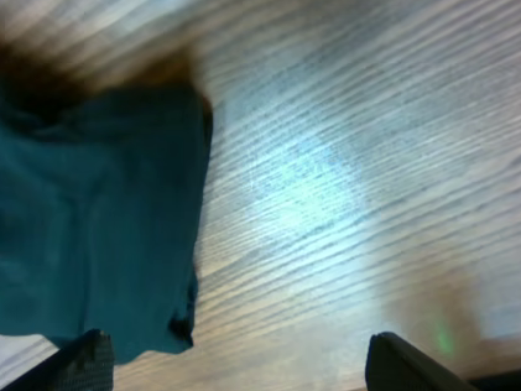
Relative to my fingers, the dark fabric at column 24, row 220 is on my left.
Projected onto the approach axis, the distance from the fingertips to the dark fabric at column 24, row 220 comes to 0.077 m.
